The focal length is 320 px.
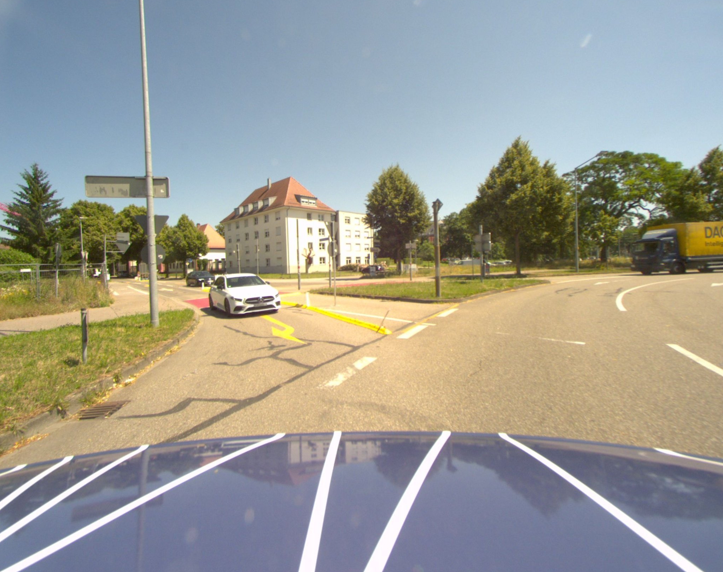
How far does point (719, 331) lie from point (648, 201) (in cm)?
4389

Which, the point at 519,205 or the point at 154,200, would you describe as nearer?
the point at 154,200

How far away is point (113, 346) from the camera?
6.49 m

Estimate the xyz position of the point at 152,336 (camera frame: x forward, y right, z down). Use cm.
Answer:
(747, -510, 120)

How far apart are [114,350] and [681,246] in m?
32.7

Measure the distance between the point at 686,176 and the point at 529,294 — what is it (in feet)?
111

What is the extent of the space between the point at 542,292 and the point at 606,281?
21.7ft

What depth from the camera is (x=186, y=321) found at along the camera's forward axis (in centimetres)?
925

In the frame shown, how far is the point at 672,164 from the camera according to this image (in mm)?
37744

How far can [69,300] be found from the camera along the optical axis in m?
12.3

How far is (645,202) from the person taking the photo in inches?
1571

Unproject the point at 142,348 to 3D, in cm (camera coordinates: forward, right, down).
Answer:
(622, -444, 125)

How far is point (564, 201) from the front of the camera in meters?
26.3

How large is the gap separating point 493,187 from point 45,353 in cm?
3041

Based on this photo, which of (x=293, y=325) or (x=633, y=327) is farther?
(x=293, y=325)

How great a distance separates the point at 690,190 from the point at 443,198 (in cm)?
3632

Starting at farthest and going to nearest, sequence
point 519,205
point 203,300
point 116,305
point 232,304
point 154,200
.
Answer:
point 519,205
point 203,300
point 116,305
point 232,304
point 154,200

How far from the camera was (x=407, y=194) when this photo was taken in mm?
31639

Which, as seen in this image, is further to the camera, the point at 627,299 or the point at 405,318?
the point at 627,299

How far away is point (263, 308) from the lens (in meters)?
9.94

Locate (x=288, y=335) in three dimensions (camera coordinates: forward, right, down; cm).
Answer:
(787, -184, 121)

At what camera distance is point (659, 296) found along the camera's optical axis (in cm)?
1142

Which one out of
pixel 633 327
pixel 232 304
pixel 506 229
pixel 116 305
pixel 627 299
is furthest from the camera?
pixel 506 229
